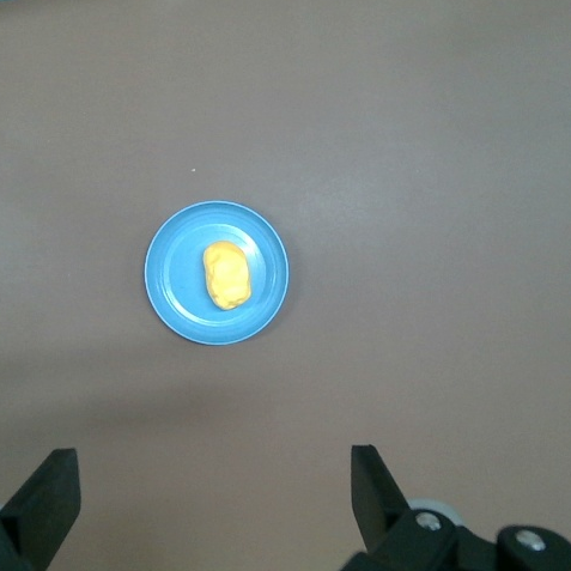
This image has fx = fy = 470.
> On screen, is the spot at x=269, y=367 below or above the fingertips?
above
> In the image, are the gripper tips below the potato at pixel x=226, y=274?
yes
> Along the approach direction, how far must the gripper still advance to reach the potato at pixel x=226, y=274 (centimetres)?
44.7
